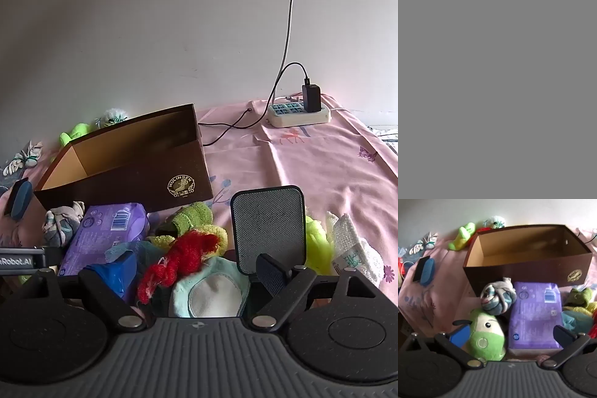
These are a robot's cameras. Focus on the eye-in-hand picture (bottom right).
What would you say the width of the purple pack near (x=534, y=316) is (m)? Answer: 0.097 m
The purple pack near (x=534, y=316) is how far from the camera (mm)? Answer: 237 mm
